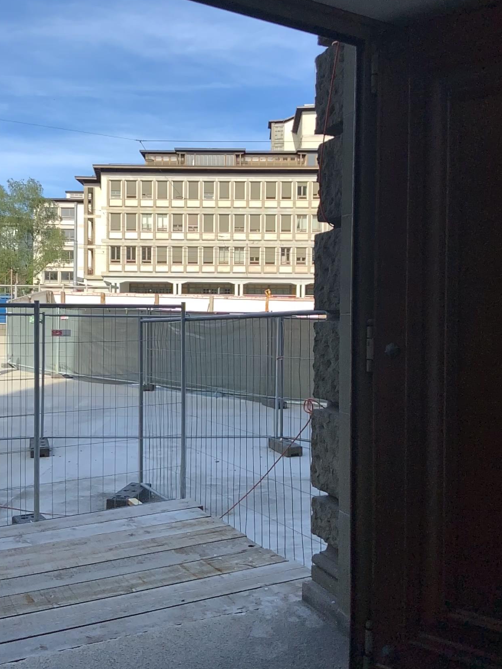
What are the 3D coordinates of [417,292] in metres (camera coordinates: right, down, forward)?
(0.69, -0.17, 2.67)

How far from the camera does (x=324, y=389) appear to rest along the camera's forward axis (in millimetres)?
3582

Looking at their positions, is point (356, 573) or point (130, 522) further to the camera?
point (130, 522)

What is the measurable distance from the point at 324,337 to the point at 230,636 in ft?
5.32

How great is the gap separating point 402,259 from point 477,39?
0.90m

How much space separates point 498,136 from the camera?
95.6 inches

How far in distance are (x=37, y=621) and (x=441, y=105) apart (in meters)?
3.20

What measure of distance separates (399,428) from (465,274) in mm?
693

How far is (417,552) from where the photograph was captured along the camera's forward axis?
2.68 metres

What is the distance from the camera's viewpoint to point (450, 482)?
8.50 ft

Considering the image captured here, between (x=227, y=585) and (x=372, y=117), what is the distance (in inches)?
110

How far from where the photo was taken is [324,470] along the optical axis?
11.7 ft

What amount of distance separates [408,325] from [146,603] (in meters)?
2.21

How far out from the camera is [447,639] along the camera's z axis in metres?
2.59

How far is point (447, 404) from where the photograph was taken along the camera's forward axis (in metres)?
2.60

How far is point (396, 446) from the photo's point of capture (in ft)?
8.95

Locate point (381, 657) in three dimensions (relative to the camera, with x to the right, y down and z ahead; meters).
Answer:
(0.55, 1.37, 2.77)

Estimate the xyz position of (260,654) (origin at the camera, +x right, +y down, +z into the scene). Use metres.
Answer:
(0.05, 1.52, 3.07)

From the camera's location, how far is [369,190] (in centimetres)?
276
